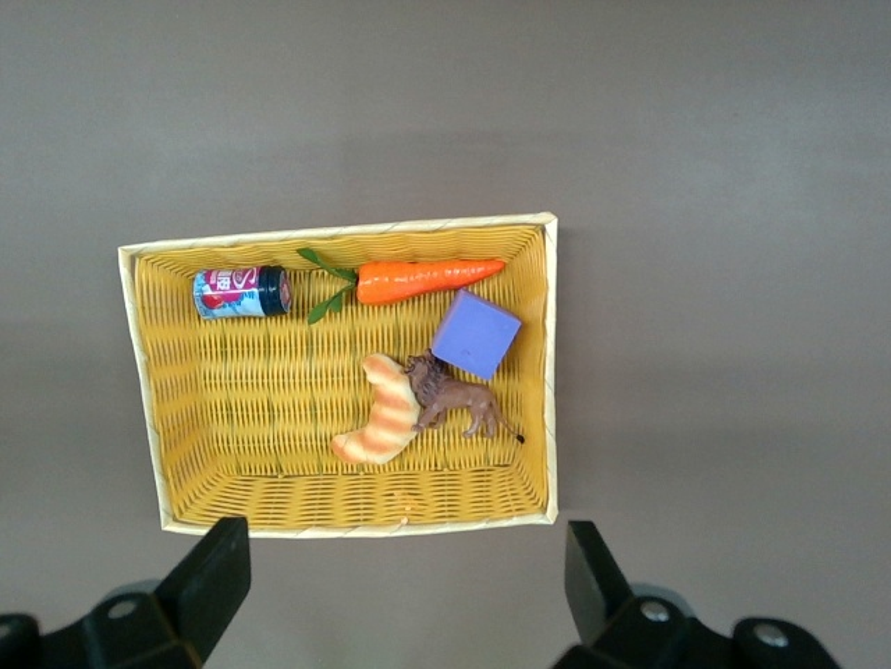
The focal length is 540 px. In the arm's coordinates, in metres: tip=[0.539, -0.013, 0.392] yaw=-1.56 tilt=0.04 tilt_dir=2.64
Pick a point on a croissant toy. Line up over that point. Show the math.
Croissant toy: pixel (379, 413)
Where the gripper would land: (440, 348)
Offset right in the image ≈ -0.063 m
Offset up in the image ≈ -0.070 m
Image right, in the arm's axes = (cos(yaw), sin(yaw)) = (cos(-1.56), sin(-1.56)) = (0.011, -1.000)
Image up, in the arm's axes = (-sin(yaw), cos(yaw)) = (1.000, 0.011)
Move = offset right × image right + offset up × image up = -0.063 × (0.011, -1.000) + (-0.070) × (1.000, 0.011) = (-0.071, 0.062) m
Target = tip + move = (0.539, -0.013) + (-0.071, 0.062) = (0.468, 0.049) m
Length of the move = √((-0.071)² + 0.062²) = 0.094 m
Lined up before moving (within 0.02 m)? 0.094 ≥ 0.02, so no
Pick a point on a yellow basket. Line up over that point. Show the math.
Yellow basket: pixel (550, 363)
Where the gripper would land: (440, 348)
Offset right in the image ≈ 0.098 m
Offset up in the image ≈ -0.014 m
Image right, in the arm's axes = (cos(yaw), sin(yaw)) = (cos(-1.56), sin(-1.56)) = (0.011, -1.000)
Image up, in the arm's axes = (-sin(yaw), cos(yaw)) = (1.000, 0.011)
Move = offset right × image right + offset up × image up = 0.098 × (0.011, -1.000) + (-0.014) × (1.000, 0.011) = (-0.013, -0.098) m
Target = tip + move = (0.539, -0.013) + (-0.013, -0.098) = (0.526, -0.111) m
Length of the move = √((-0.013)² + (-0.098)²) = 0.099 m
Lined up before moving (within 0.02 m)? 0.099 ≥ 0.02, so no
